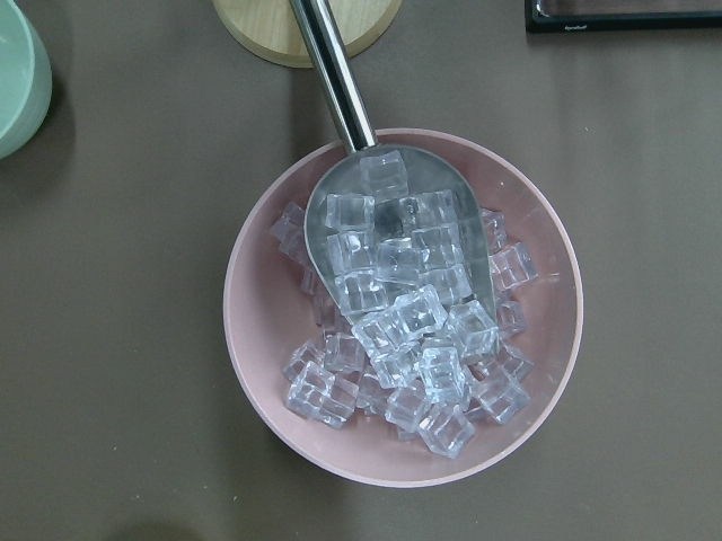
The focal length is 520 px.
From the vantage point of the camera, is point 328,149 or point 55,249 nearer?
point 328,149

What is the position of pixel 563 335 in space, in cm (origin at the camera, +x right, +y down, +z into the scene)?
(11.5, 3.8, 29.8)

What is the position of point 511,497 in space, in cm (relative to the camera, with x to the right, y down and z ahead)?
(10.8, 16.6, 37.7)

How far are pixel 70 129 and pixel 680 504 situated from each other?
531mm

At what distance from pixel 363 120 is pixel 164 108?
20.3 centimetres

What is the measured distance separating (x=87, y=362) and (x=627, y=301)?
15.86 inches

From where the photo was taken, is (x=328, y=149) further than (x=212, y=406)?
No

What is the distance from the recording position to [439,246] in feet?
0.980

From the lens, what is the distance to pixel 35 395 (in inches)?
15.48

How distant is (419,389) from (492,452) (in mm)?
52

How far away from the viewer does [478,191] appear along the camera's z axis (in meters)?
0.325

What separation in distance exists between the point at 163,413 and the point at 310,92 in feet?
0.868

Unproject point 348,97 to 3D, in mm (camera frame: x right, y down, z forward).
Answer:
(-7, -88, 267)

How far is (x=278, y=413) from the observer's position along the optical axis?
0.300m

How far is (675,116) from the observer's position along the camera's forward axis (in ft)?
1.254

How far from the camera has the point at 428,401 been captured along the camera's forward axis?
299mm

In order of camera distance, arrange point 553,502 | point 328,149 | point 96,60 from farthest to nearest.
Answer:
point 96,60, point 553,502, point 328,149

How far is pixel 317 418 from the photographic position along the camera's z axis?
1.046 ft

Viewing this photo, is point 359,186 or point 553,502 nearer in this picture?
point 359,186

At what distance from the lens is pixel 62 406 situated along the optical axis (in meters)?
0.392

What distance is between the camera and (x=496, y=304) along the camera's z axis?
0.335 metres

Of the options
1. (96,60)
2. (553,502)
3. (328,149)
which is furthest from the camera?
(96,60)

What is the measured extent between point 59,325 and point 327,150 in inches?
10.16
